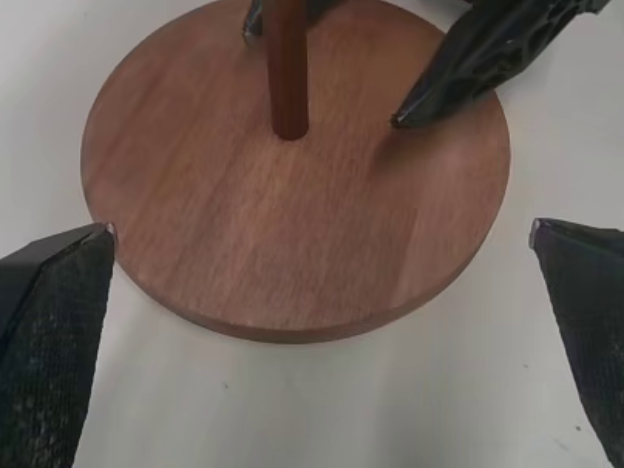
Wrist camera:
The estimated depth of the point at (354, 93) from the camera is 20.1 centimeters.
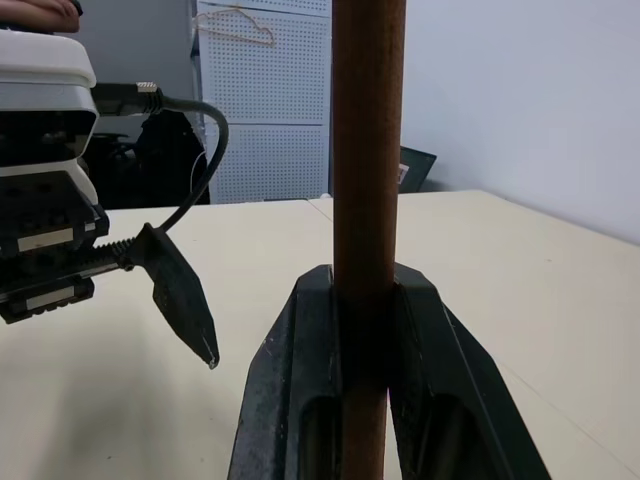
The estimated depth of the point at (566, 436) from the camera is 23.7 centimeters.
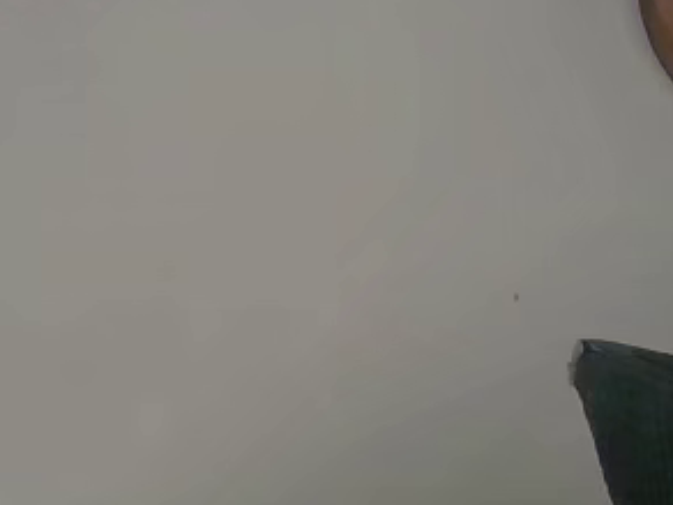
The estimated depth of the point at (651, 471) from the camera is 9.0 centimeters.
